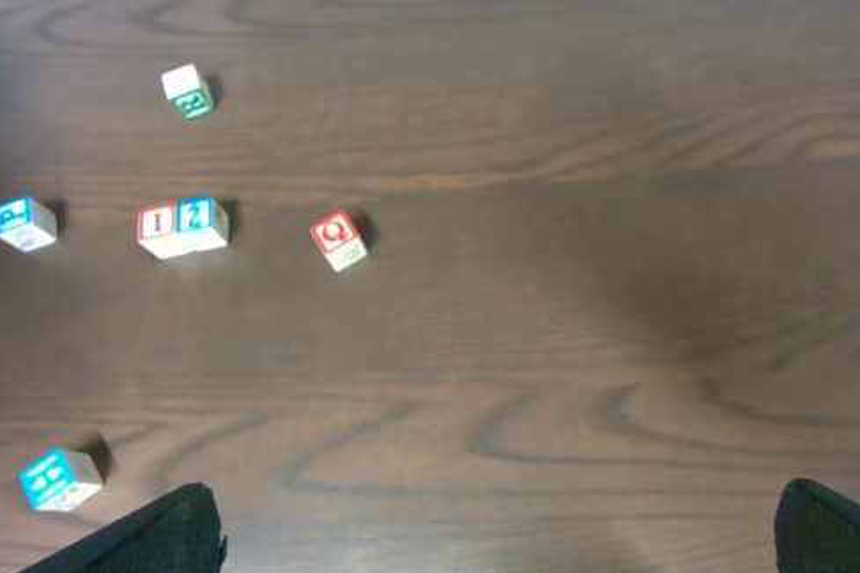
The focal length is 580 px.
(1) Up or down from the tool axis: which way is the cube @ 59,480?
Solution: down
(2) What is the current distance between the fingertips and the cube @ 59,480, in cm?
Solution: 42.0
